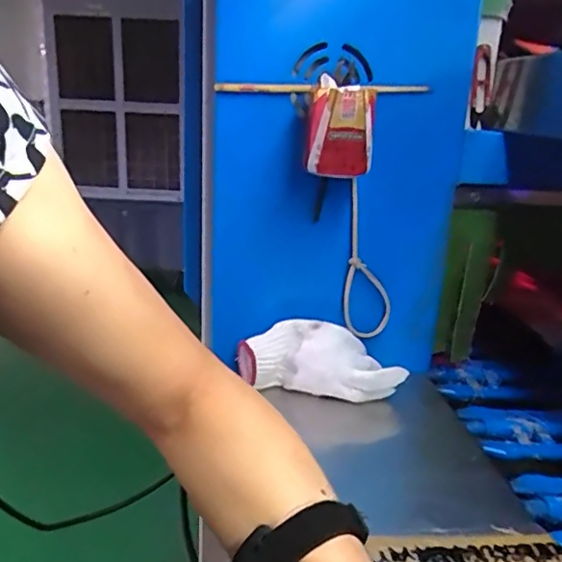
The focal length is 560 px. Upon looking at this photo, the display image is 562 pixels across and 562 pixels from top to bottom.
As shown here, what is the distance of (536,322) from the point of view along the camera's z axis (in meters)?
0.857

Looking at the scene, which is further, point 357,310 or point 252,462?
point 357,310

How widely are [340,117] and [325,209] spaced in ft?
0.390

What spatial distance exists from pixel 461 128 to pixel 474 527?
0.426m

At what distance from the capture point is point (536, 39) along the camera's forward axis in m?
0.704

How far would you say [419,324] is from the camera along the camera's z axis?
73.0cm

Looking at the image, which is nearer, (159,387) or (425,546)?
(159,387)

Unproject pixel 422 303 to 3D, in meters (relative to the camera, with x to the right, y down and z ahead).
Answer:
(0.183, 0.029, 0.725)

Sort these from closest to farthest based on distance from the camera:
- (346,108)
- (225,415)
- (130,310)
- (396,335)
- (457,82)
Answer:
(130,310), (225,415), (346,108), (457,82), (396,335)

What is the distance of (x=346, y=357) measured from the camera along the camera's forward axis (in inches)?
24.96

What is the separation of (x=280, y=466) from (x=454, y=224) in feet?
1.524

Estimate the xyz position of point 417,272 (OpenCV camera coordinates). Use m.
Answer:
(0.175, -0.011, 0.724)

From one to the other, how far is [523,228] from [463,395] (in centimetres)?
23.9

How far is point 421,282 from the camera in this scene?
72.2cm

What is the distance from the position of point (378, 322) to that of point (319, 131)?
254mm

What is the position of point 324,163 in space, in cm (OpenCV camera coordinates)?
(4.4, -11.8, 56.5)

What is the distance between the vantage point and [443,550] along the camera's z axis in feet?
1.419

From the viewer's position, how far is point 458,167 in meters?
0.665

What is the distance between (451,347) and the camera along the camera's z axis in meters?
0.764

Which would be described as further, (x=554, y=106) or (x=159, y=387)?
(x=554, y=106)

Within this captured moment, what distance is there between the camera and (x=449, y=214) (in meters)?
0.689

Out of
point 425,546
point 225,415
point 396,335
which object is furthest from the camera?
point 396,335

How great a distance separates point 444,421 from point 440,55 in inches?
17.51
